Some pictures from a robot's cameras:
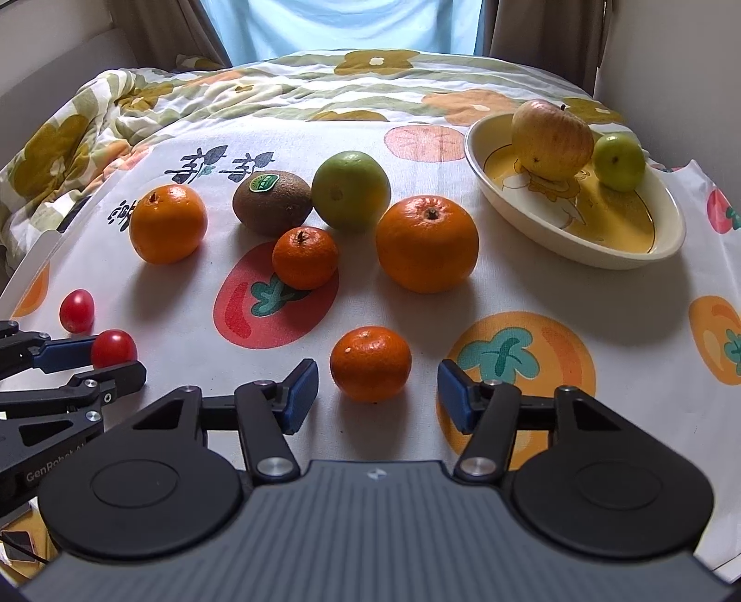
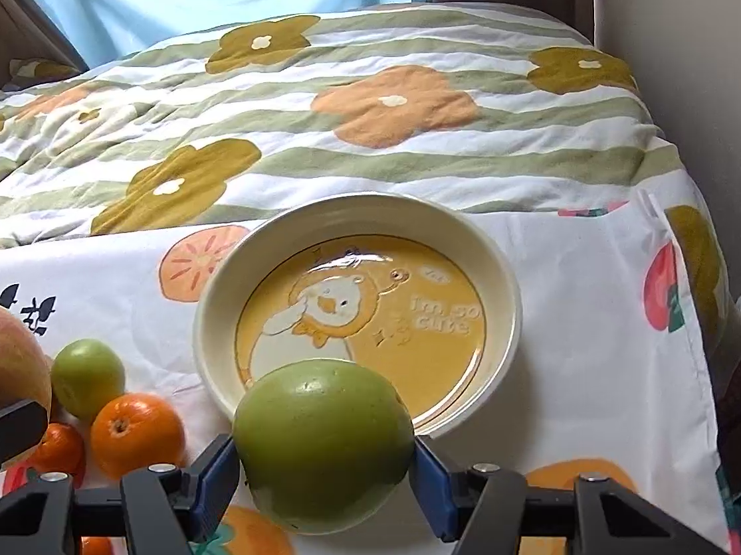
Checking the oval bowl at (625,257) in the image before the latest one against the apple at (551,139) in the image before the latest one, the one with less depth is the oval bowl.
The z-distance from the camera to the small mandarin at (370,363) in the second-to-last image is 14.2 cm.
